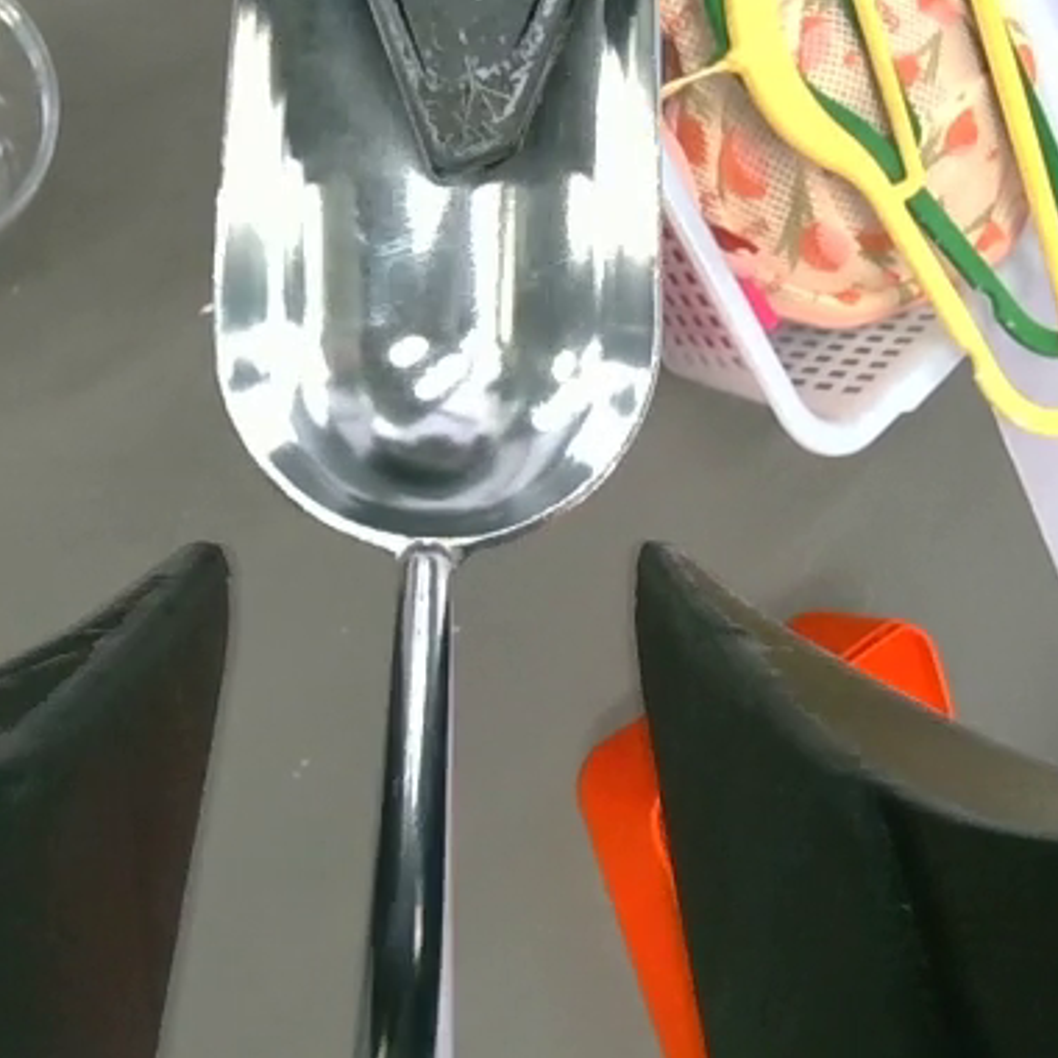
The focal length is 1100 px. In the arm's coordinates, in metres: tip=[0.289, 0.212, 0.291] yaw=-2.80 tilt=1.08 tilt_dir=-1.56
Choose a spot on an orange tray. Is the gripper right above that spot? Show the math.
Orange tray: at (616, 789)
Where the gripper would land: (31, 551)
Offset right in the picture ≈ 0.240 m
Offset up in the picture ≈ -0.103 m
Picture right, in the arm's axes = (cos(yaw), sin(yaw)) = (cos(-2.80), sin(-2.80)) = (-0.942, -0.335)
Picture up, in the arm's axes = (-sin(yaw), cos(yaw)) = (0.335, -0.942)
Move = offset right × picture right + offset up × picture up = 0.240 × (-0.942, -0.335) + (-0.103) × (0.335, -0.942) = (-0.261, 0.017) m
New position = tip + move = (0.289, 0.212) + (-0.261, 0.017) = (0.028, 0.229) m
Distance to move = √((-0.261)² + 0.017²) = 0.262 m
Lined up (within 0.02 m)? 0.262 ≥ 0.02, so no
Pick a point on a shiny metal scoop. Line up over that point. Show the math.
Shiny metal scoop: at (438, 343)
Where the gripper would land: (31, 551)
Offset right in the picture ≈ -0.002 m
Offset up in the picture ≈ 0.029 m
Picture right, in the arm's axes = (cos(yaw), sin(yaw)) = (cos(-2.80), sin(-2.80)) = (-0.942, -0.335)
Picture up, in the arm's axes = (-sin(yaw), cos(yaw)) = (0.335, -0.942)
Move = offset right × picture right + offset up × picture up = -0.002 × (-0.942, -0.335) + 0.029 × (0.335, -0.942) = (0.012, -0.027) m
New position = tip + move = (0.289, 0.212) + (0.012, -0.027) = (0.301, 0.185) m
Distance to move = √(0.012² + (-0.027)²) = 0.030 m
Lined up already (within 0.02 m)? 0.030 ≥ 0.02, so no
